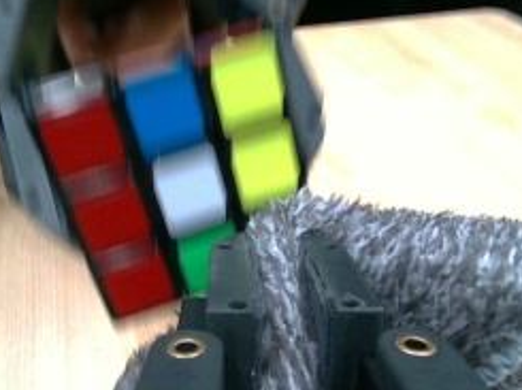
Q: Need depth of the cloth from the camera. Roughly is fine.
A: 0.08 meters
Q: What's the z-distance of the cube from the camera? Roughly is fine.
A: 0.11 meters
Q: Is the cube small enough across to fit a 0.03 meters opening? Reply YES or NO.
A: YES
